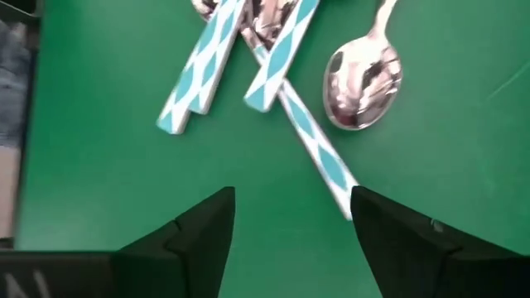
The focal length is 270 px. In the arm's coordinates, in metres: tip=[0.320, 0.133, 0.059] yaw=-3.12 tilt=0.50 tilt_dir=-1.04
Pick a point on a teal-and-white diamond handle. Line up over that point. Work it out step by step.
Teal-and-white diamond handle: at (260, 95)
Spot straight below the gripper: (309, 188)
Gap right in the picture ≈ -0.026 m
Gap up in the picture ≈ 0.056 m
Picture right, in the arm's axes = (cos(yaw), sin(yaw)) = (cos(-3.12), sin(-3.12)) = (-1.000, -0.022)
Picture up, in the arm's axes = (-sin(yaw), cos(yaw)) = (0.022, -1.000)
Move = gap right × picture right + gap up × picture up = -0.026 × (-1.000, -0.022) + 0.056 × (0.022, -1.000) = (0.027, -0.055) m
Target = tip + move = (0.320, 0.133) + (0.027, -0.055) = (0.347, 0.078) m
Length of the move = √(0.027² + (-0.055)²) = 0.061 m
Lined up before moving (within 0.02 m)? 0.061 ≥ 0.02, so no
